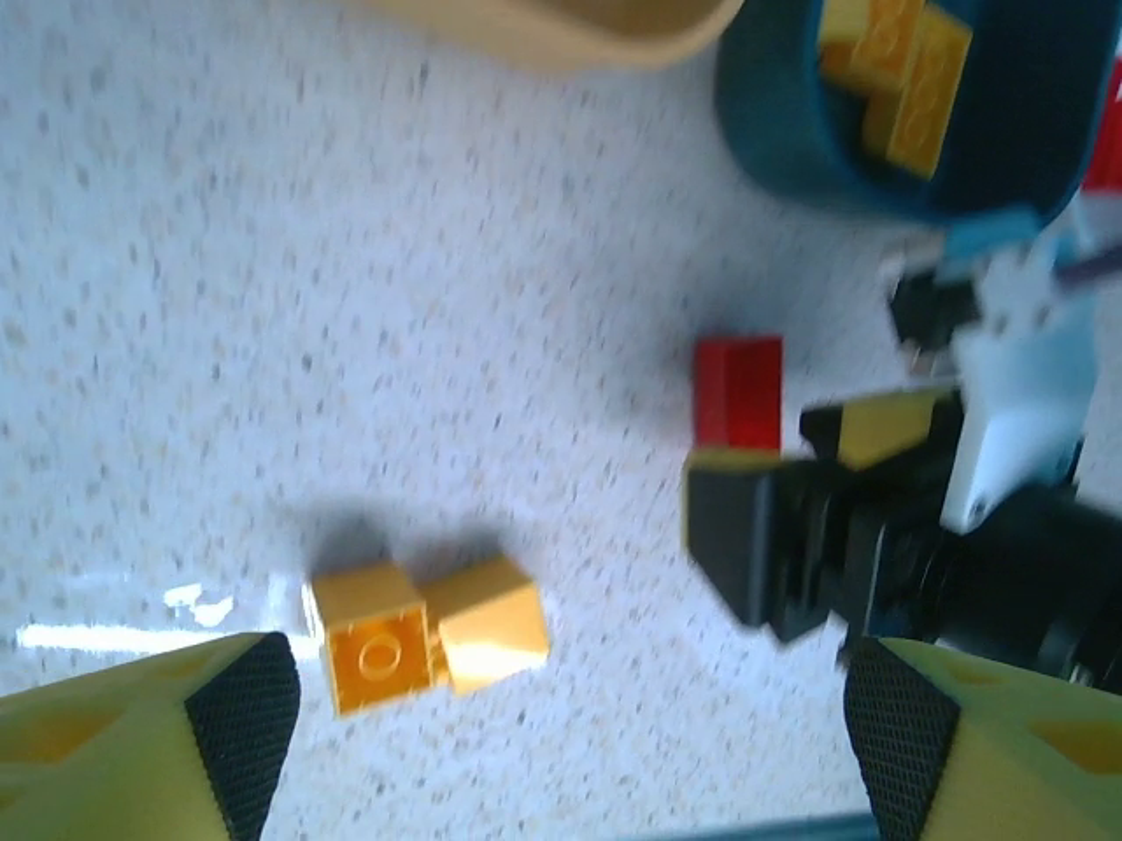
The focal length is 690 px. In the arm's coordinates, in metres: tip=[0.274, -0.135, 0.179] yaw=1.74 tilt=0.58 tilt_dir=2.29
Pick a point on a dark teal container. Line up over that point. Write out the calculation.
Dark teal container: pixel (1026, 118)
Spot straight below the gripper: (340, 441)
Error right in the picture ~ 0.286 m
Error up in the picture ~ 0.127 m
Picture right, in the arm's axes = (cos(yaw), sin(yaw)) = (cos(1.74), sin(1.74)) = (-0.168, 0.986)
Picture up, in the arm's axes = (-sin(yaw), cos(yaw)) = (-0.986, -0.168)
Move = error right * picture right + error up * picture up = 0.286 * (-0.168, 0.986) + 0.127 * (-0.986, -0.168) = (-0.173, 0.261) m
Goal = tip + move = (0.274, -0.135) + (-0.173, 0.261) = (0.101, 0.126) m
Length of the move = sqrt((-0.173)**2 + 0.261**2) = 0.313 m
Lined up before the move (within 0.02 m)? 0.313 >= 0.02, so no
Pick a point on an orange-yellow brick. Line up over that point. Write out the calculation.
Orange-yellow brick: pixel (905, 123)
Spot straight below the gripper: (340, 441)
Error right in the picture ~ 0.239 m
Error up in the picture ~ 0.123 m
Picture right, in the arm's axes = (cos(yaw), sin(yaw)) = (cos(1.74), sin(1.74)) = (-0.168, 0.986)
Picture up, in the arm's axes = (-sin(yaw), cos(yaw)) = (-0.986, -0.168)
Move = error right * picture right + error up * picture up = 0.239 * (-0.168, 0.986) + 0.123 * (-0.986, -0.168) = (-0.161, 0.215) m
Goal = tip + move = (0.274, -0.135) + (-0.161, 0.215) = (0.113, 0.080) m
Length of the move = sqrt((-0.161)**2 + 0.215**2) = 0.269 m
Lined up before the move (within 0.02 m)? 0.269 >= 0.02, so no
